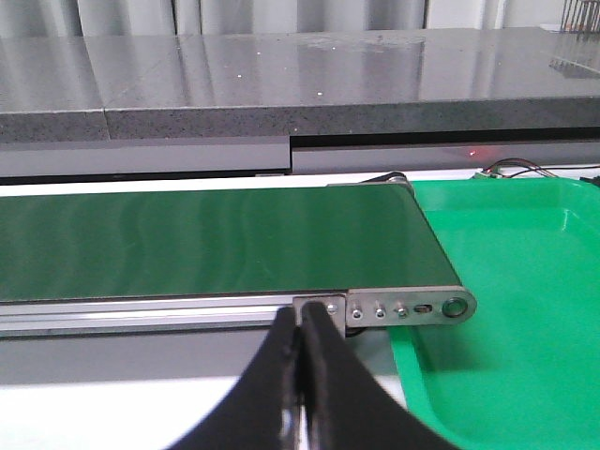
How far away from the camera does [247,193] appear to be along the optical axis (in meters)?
0.41

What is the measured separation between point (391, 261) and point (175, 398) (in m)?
0.17

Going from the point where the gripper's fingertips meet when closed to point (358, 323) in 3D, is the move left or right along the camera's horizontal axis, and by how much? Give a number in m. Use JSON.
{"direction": "right", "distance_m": 0.036}

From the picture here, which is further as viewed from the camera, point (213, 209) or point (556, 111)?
point (556, 111)

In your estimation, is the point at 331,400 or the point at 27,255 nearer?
the point at 331,400

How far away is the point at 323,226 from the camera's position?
1.179 ft

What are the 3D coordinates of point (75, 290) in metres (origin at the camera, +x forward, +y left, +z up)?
(0.296, 0.141, -0.048)

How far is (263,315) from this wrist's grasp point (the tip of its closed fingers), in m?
0.18

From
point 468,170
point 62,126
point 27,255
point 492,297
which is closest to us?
point 27,255

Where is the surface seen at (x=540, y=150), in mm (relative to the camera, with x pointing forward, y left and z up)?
(609, -318, 83)

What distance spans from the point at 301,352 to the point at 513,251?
40.5 cm

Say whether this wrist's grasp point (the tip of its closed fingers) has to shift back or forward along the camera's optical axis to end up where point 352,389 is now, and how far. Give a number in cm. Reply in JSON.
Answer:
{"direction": "back", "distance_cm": 4.0}

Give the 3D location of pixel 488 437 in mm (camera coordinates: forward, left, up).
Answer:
(272, -112, -130)

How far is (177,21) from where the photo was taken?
1.05 meters

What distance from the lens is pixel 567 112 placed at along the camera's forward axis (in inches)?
22.31

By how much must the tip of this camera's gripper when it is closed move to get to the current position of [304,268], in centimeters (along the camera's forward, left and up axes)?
(19.5, -0.2, -0.5)

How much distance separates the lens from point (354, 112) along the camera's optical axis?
1.825ft

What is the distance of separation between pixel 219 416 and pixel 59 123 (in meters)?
0.57

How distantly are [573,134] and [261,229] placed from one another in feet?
1.55

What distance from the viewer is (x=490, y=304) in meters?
0.37

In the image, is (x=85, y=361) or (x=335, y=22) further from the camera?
(x=335, y=22)

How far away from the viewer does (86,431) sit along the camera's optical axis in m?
0.28

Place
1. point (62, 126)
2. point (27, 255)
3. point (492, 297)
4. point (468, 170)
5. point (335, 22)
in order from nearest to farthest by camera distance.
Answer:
1. point (27, 255)
2. point (492, 297)
3. point (62, 126)
4. point (468, 170)
5. point (335, 22)

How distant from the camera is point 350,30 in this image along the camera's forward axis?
106.7 cm

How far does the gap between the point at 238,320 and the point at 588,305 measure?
0.28 metres

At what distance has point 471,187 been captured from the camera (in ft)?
1.64

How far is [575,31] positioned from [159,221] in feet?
3.35
